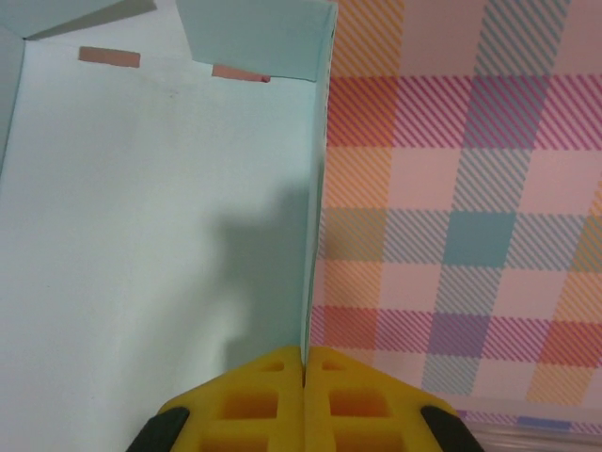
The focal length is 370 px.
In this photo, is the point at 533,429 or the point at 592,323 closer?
the point at 592,323

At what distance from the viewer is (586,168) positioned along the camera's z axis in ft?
1.560

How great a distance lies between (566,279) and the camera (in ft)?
1.769

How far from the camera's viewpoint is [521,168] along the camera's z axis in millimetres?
484

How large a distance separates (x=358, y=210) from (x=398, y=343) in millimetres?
256

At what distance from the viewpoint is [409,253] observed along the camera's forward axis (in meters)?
0.556

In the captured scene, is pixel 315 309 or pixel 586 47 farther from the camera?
pixel 315 309

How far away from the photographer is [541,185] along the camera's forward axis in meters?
0.492

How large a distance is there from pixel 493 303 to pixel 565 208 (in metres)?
0.174

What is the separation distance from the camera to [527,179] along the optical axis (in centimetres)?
49.0

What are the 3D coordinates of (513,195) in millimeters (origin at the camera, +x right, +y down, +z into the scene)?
(295, -44, 501)

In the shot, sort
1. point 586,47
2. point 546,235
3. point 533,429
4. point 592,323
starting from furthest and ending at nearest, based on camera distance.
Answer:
point 533,429, point 592,323, point 546,235, point 586,47

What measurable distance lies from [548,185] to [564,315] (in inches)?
8.46

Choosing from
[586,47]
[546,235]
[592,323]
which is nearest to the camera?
[586,47]

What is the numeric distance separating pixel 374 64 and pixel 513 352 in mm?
513

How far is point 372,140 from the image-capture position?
0.491m

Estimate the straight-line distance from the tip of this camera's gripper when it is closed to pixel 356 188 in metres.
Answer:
0.446

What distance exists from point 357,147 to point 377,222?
11.5cm

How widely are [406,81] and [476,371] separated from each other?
500mm

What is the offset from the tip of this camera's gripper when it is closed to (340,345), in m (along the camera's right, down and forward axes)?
(0.074, 0.171, 0.553)

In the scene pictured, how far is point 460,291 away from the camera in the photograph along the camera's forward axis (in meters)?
0.573

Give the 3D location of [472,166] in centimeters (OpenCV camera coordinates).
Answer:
(23.5, -8.2, 49.1)

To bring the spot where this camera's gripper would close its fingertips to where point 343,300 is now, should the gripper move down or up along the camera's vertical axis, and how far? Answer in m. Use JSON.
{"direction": "down", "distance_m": 0.085}

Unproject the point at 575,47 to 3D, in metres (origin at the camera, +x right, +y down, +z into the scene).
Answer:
(0.321, -0.207, 0.423)

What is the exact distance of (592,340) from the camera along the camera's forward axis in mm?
566
